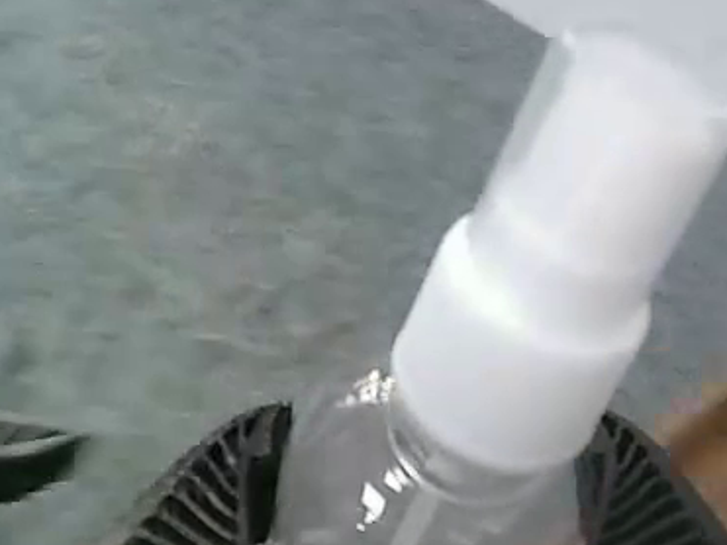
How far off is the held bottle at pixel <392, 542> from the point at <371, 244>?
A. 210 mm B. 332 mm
B
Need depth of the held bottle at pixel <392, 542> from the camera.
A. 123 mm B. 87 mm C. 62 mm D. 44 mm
A
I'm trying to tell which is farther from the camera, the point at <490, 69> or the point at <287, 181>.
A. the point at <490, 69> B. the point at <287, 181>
A
